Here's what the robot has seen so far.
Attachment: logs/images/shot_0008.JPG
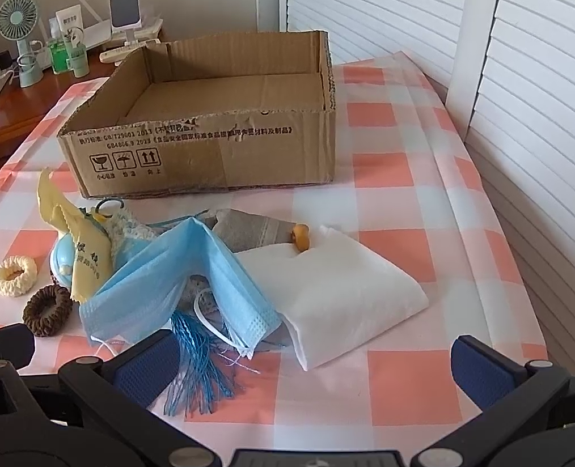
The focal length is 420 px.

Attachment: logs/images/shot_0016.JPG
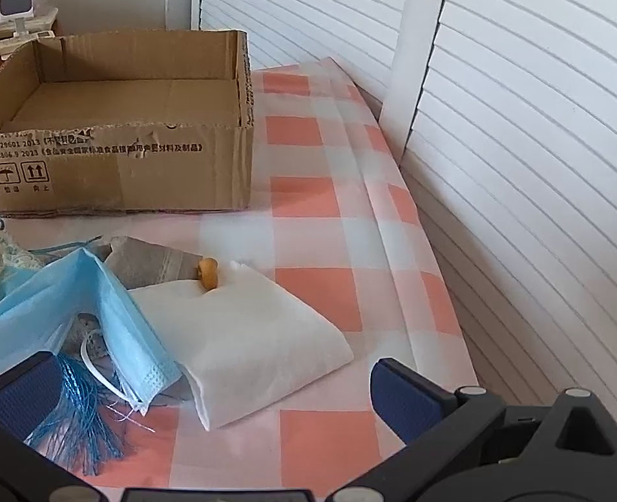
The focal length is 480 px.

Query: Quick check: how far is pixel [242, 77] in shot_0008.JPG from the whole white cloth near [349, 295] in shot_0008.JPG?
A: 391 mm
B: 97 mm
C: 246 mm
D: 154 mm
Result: A
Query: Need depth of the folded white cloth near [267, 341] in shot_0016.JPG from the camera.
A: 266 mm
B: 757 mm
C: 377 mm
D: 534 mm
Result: A
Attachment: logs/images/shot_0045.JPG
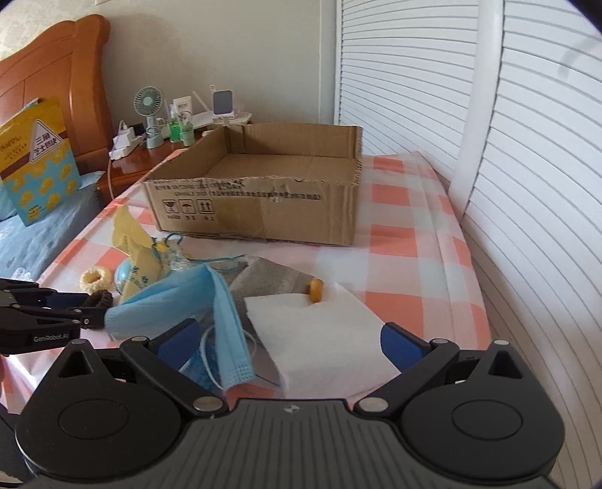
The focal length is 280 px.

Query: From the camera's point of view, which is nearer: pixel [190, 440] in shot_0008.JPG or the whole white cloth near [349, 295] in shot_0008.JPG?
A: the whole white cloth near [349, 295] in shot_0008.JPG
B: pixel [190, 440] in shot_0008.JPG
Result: B
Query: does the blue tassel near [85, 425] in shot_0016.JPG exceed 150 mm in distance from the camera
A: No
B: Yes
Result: B
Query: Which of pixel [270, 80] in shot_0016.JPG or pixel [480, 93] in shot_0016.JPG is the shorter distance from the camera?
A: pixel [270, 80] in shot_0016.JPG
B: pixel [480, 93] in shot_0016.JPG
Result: B
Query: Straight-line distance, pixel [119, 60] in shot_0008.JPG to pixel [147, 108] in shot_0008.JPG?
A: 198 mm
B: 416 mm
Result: B
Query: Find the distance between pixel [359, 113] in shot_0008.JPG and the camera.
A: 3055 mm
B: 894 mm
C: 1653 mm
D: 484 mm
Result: D
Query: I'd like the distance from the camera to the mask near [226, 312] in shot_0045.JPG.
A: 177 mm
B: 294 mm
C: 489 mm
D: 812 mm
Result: A
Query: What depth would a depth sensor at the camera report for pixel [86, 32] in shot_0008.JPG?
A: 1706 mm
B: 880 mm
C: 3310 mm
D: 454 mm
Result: B
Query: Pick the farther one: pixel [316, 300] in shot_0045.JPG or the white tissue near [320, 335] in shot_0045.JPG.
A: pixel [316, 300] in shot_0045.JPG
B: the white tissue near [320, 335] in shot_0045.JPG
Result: A
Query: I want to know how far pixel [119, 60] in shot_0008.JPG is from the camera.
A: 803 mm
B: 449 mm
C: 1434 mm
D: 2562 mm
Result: A
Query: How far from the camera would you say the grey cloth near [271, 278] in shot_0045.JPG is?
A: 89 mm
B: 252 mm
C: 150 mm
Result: B
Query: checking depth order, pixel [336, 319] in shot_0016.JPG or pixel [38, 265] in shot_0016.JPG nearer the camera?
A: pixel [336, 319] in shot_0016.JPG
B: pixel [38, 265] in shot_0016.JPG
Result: B
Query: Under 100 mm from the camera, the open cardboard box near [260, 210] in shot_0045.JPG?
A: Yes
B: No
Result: B
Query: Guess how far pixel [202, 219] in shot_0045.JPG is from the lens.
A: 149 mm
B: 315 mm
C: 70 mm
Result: B
